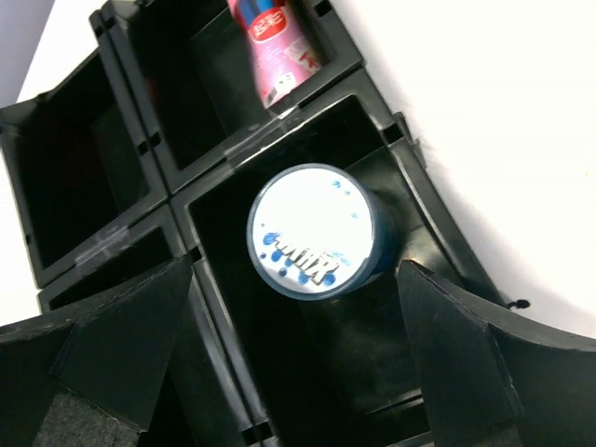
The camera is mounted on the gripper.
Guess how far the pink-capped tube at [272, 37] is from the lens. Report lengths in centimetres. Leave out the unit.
21.6
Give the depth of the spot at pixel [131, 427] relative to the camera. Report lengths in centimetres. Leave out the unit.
10.3
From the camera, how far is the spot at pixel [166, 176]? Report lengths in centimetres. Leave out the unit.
19.6
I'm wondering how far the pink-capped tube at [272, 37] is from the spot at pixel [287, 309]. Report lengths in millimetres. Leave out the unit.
163
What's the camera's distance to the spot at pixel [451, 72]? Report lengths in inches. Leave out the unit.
8.6
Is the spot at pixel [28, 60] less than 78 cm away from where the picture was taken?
yes
